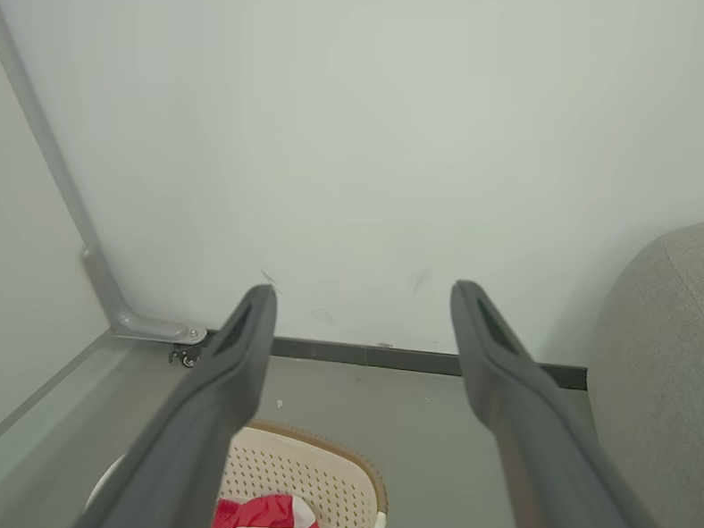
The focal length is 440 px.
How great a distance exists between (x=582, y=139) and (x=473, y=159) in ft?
0.39

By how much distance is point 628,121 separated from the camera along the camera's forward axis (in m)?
0.47

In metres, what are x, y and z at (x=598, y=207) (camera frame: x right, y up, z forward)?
(0.292, 0.067, 0.528)

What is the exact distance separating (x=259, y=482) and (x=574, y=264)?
493 millimetres

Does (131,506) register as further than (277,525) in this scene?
No

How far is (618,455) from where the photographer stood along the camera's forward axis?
0.41m

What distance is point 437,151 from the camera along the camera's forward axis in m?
0.55

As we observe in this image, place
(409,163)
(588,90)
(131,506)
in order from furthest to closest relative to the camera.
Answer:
(409,163)
(588,90)
(131,506)

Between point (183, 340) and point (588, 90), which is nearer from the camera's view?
point (588, 90)

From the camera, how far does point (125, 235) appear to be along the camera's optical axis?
2.543 feet

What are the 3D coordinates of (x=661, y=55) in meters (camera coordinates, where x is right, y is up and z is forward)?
(0.300, 0.202, 0.432)

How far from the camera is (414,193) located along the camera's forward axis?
58.9 centimetres

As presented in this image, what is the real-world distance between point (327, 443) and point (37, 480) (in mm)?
513

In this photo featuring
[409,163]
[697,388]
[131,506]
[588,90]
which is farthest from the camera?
[409,163]

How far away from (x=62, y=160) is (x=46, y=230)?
12.0 cm

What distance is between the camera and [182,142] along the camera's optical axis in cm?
64.8

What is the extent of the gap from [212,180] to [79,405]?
0.49 meters

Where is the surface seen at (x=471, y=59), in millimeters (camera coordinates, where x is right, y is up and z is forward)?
(130, 222, 486)

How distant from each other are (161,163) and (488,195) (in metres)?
0.48

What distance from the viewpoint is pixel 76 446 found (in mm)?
695

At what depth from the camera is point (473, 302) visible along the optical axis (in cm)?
9.5

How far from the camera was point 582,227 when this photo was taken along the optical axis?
0.55 meters

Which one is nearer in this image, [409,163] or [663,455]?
[663,455]
